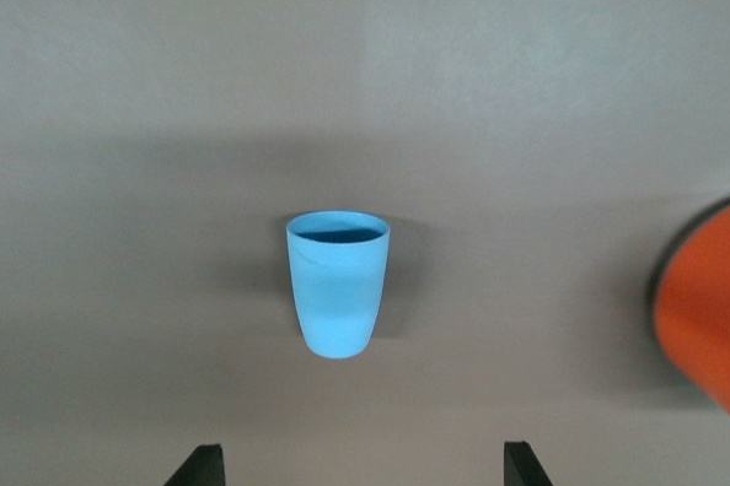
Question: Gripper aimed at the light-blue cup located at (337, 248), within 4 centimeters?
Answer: nope

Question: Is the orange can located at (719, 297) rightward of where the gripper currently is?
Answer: yep

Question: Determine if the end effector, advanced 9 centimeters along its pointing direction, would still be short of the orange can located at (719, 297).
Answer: yep

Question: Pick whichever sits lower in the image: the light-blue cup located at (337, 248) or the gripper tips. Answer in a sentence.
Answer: In the image, the gripper tips appear lower than the light-blue cup located at (337, 248).

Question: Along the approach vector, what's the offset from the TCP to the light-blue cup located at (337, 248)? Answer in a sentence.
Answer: In the gripper's forward direction, the gap from the tips to the light-blue cup located at (337, 248) measures 0.188 meters.

